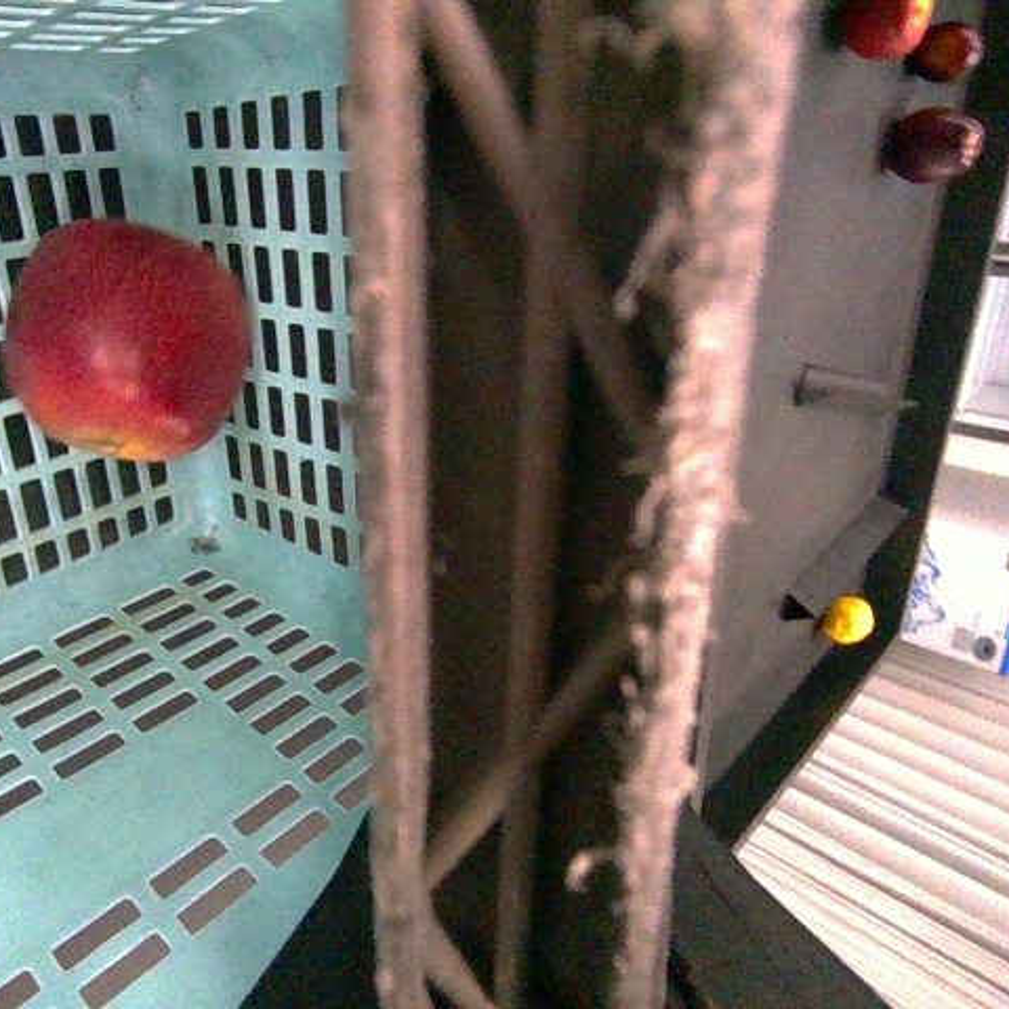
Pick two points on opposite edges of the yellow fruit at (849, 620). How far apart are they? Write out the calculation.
Actual size ≈ 7.8 cm
Edges: (832, 638), (868, 602)
Size in the image = √((868 − 832)² + (638 − 602)²) = 51 px
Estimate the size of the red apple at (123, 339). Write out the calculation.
Actual size ≈ 7.8 cm
Edges: (9, 311), (243, 369)
Size in the image = √((243 − 9)² + (369 − 311)²) = 241 px
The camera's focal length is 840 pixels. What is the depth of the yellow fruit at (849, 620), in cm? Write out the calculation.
Depth = focal length × actual size ÷ size in the image = 840 × 7.8 ÷ 51 = 128.5 cm
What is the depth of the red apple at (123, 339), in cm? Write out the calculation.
Depth = focal length × actual size ÷ size in the image = 840 × 7.8 ÷ 241 = 27.2 cm
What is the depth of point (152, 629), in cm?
33.1
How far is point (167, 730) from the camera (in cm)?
28.6
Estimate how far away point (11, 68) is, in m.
0.264
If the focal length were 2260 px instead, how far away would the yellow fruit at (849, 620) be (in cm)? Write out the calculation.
Depth = focal length × actual size ÷ size in the image = 2260 × 7.8 ÷ 51 = 345.6 cm
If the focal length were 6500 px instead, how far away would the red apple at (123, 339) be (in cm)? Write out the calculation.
Depth = focal length × actual size ÷ size in the image = 6500 × 7.8 ÷ 241 = 210.4 cm
